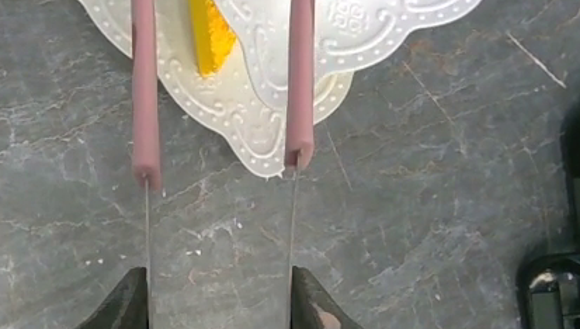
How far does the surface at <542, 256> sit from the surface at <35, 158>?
38.1 centimeters.

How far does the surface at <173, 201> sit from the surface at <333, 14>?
16.5 centimeters.

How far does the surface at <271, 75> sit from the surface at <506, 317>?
33.2 centimeters.

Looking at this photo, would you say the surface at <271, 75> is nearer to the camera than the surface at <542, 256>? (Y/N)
Y.

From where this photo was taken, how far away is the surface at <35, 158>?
33.5 centimeters.

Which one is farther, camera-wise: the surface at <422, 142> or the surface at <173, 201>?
The surface at <422, 142>.

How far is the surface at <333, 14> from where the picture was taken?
25.9 centimeters.

